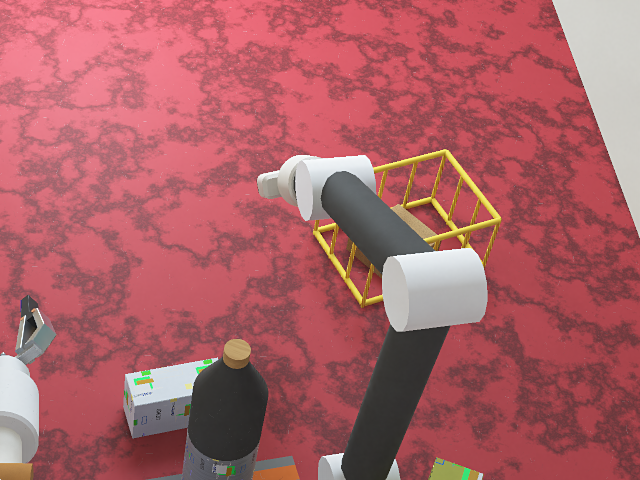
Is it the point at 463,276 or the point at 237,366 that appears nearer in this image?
the point at 463,276

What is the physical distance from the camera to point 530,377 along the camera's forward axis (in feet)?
6.161

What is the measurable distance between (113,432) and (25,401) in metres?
0.517

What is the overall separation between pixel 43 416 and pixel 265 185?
42.5cm

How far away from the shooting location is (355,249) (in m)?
1.900

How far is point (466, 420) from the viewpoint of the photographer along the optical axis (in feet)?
5.930

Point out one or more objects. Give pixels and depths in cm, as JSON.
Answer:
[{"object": "bottle", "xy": [226, 418], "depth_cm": 146.2}]

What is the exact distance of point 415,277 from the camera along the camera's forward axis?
1.231 meters

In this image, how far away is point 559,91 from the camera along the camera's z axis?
2351mm

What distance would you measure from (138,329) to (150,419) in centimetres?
18.5

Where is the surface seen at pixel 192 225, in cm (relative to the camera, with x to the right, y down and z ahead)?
(-19.6, -2.2, 198.8)

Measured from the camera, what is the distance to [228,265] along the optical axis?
6.371 feet

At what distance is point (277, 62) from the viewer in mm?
2290

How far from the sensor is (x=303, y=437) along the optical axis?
174.8 centimetres

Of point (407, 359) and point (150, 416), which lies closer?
point (407, 359)

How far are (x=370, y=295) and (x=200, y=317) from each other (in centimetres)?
26.2

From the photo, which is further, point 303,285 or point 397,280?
point 303,285

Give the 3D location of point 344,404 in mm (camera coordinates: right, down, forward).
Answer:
(34, 229, 1796)
